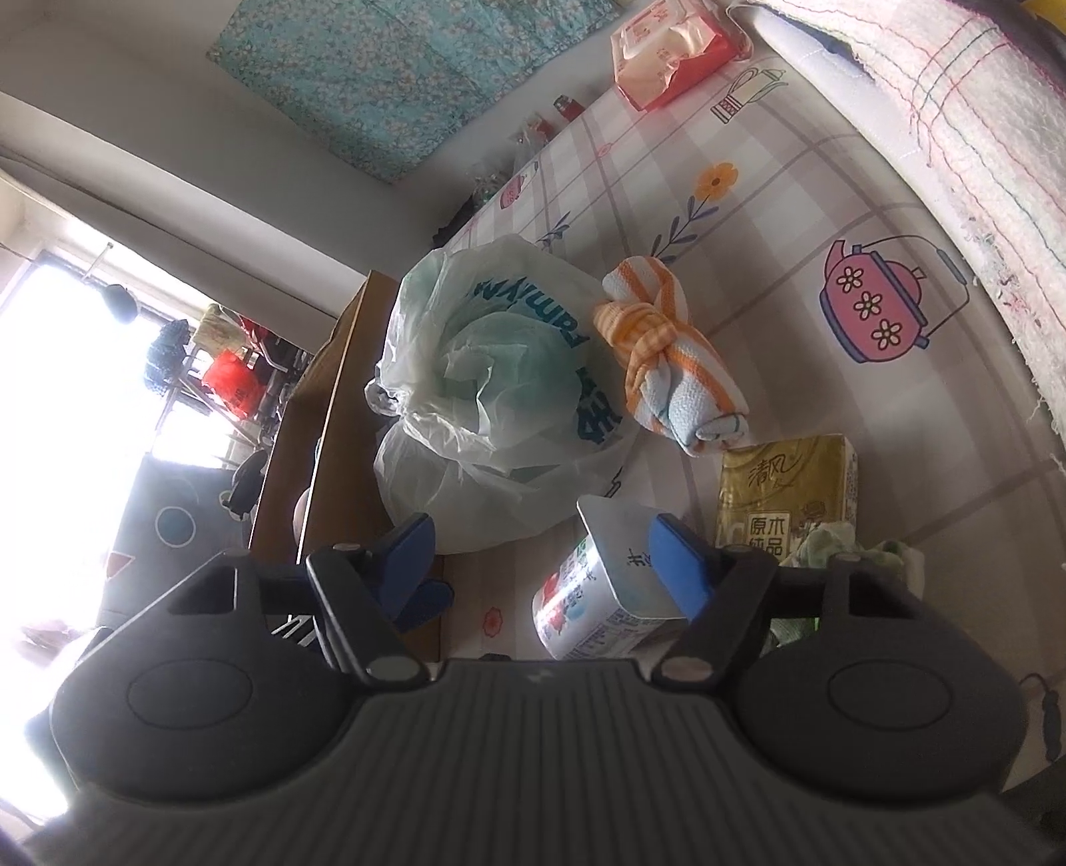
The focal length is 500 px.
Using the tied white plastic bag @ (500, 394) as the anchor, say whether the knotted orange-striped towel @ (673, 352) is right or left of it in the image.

right

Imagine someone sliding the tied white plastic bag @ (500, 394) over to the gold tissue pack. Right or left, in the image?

right

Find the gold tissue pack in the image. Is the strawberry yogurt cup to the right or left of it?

left

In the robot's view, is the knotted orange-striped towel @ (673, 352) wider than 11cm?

no

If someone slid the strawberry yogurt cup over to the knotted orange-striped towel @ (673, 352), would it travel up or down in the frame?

up

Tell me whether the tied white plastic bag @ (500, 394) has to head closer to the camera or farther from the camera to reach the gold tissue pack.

closer

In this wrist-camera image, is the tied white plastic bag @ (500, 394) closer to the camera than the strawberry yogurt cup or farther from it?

farther

